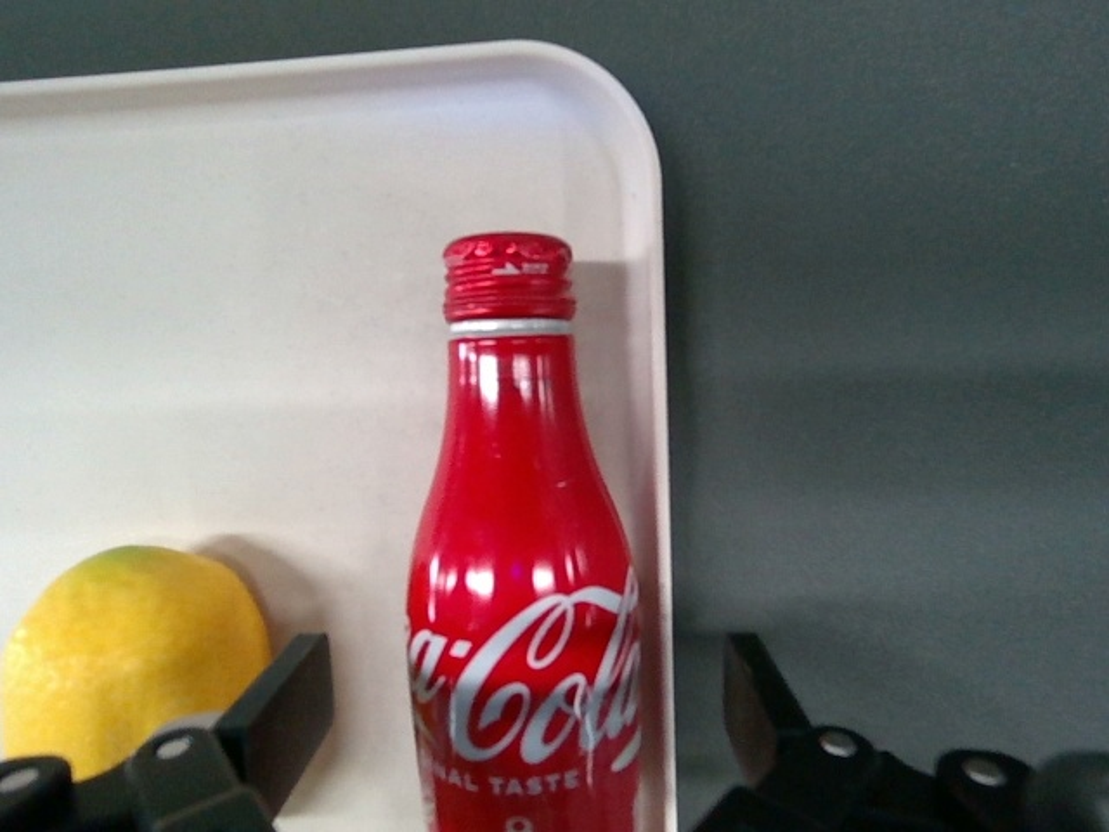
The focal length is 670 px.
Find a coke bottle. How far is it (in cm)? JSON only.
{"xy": [520, 572], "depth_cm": 12.9}
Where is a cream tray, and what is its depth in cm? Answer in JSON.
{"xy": [260, 260], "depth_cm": 17.9}
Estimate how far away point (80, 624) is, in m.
0.142
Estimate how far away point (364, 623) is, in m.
0.184
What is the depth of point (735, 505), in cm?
17.5
